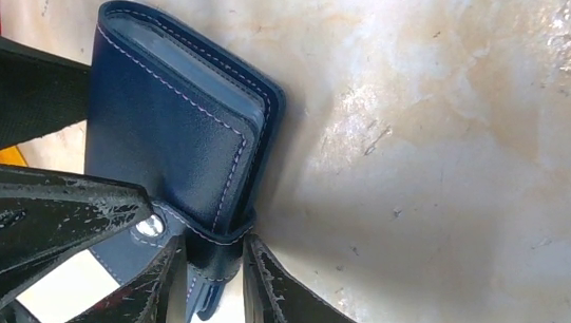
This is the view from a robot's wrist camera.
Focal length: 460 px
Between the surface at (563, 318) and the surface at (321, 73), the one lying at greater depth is the surface at (321, 73).
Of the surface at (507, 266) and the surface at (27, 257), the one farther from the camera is the surface at (27, 257).
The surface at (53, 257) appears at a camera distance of 13.0cm.
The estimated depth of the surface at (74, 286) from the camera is 27.4cm.
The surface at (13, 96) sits 15.4cm from the camera.
